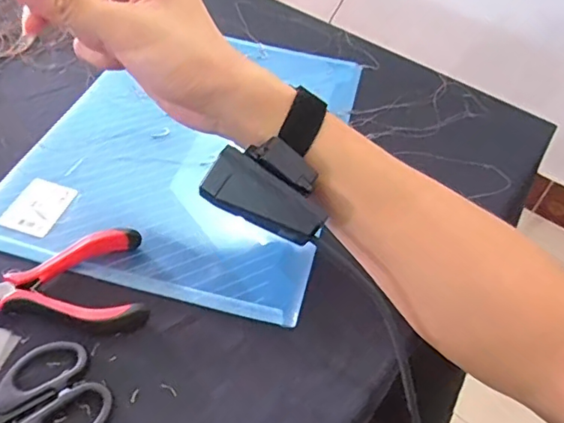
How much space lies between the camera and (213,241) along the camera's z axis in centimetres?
37.8

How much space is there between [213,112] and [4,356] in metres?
0.184

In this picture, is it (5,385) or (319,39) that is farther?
(319,39)

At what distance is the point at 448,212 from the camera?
0.317 meters

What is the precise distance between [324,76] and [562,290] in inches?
12.47

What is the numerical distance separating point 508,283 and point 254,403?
0.523 ft

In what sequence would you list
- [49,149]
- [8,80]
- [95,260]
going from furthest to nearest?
[8,80], [49,149], [95,260]

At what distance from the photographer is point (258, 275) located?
35.7 cm

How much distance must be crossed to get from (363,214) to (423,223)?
0.115 feet

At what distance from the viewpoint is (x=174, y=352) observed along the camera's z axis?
0.313 meters

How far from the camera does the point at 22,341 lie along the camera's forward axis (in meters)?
0.307

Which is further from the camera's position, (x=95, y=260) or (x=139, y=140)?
(x=139, y=140)

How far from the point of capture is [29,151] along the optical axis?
41.2 cm

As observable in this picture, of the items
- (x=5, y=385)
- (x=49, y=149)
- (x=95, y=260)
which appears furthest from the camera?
(x=49, y=149)

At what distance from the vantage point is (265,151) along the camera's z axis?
296 millimetres

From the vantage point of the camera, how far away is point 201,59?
0.288 m

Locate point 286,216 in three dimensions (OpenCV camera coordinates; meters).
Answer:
(0.002, 0.003, 0.292)

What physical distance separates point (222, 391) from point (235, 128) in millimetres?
154

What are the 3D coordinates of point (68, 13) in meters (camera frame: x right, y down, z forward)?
(-0.112, -0.103, 0.275)

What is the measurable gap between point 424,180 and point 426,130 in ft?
0.603

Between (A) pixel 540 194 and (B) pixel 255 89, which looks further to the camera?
(A) pixel 540 194

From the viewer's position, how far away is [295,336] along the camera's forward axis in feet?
1.067

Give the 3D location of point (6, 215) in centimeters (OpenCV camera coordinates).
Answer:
(-19.5, 0.3, 37.0)
